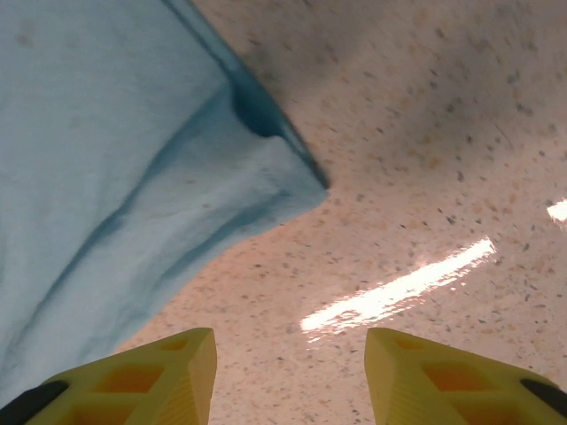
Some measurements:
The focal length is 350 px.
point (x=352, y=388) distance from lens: 18 centimetres.
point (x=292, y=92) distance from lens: 13 centimetres.
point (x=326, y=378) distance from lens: 18 centimetres.
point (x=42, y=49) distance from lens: 16 centimetres.
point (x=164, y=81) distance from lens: 15 centimetres.
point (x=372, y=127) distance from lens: 13 centimetres.
